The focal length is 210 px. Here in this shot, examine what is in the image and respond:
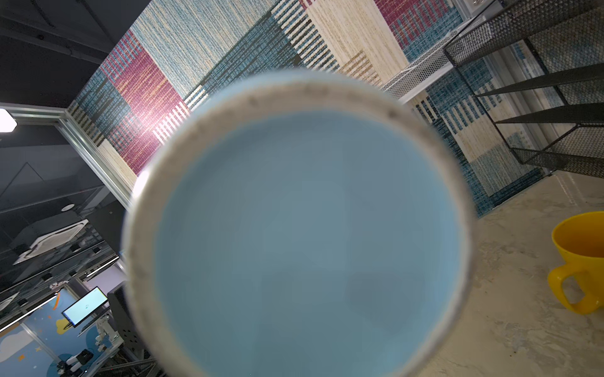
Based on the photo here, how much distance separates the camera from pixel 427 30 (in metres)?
0.520

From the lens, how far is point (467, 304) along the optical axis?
1.299ft

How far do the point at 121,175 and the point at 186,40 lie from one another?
1.440ft

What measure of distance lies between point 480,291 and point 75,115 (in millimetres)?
1128

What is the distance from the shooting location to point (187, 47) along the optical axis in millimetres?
575

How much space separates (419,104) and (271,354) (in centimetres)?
64.2

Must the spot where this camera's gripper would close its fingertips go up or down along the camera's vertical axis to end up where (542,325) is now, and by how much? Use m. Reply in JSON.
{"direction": "down", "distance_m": 0.140}

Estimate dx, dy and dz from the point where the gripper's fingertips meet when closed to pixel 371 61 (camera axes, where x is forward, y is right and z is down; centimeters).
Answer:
(45.1, 18.8, -35.0)

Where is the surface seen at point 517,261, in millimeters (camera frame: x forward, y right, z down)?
(398, 411, 133)

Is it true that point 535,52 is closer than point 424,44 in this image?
Yes

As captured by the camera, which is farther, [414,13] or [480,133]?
[480,133]

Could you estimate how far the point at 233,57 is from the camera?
57.1cm

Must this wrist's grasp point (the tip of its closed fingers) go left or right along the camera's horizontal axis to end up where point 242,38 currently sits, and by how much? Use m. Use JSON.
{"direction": "left", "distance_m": 0.146}

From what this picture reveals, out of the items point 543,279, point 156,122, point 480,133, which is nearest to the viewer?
point 543,279

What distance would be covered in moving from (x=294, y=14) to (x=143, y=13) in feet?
1.328

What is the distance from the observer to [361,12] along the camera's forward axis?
1.715 ft

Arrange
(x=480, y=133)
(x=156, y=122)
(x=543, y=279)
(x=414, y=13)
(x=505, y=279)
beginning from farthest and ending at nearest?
(x=156, y=122) > (x=480, y=133) > (x=414, y=13) > (x=505, y=279) > (x=543, y=279)

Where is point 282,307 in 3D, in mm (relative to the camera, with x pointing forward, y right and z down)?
(82, -6, 44)

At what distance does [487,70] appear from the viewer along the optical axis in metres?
0.527

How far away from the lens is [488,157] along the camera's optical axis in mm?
568

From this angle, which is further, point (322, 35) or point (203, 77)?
point (203, 77)

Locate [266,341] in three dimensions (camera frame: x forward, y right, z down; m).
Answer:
(0.066, -0.010, 0.046)

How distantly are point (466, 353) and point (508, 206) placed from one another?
35.3cm

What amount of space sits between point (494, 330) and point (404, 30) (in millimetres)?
610

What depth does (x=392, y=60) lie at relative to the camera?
541 mm

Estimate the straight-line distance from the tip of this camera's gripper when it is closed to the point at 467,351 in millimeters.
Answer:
420

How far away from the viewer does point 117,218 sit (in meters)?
0.744
